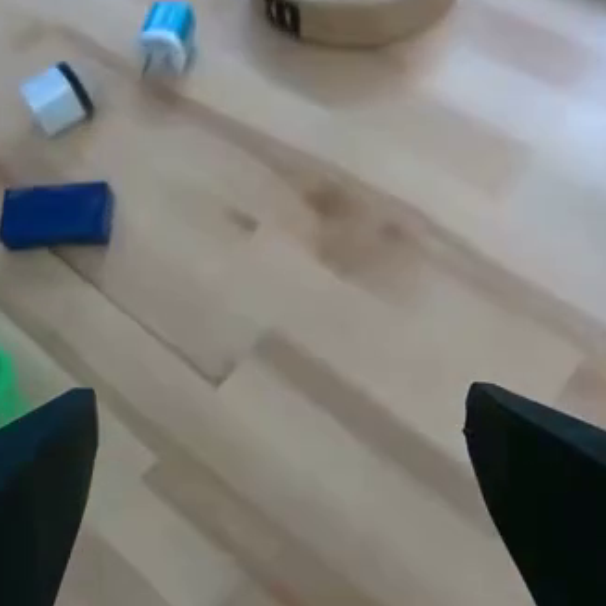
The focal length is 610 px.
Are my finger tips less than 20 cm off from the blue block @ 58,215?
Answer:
Nope.
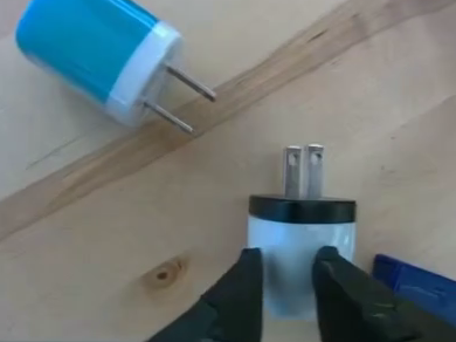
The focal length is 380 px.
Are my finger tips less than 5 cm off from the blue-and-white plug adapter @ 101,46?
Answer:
Nope.
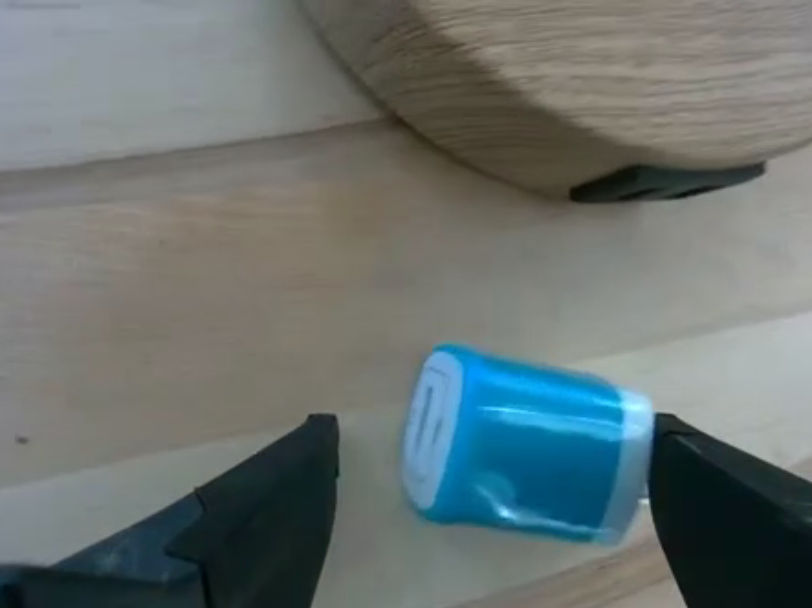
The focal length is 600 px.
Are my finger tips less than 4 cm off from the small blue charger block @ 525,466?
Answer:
Yep.
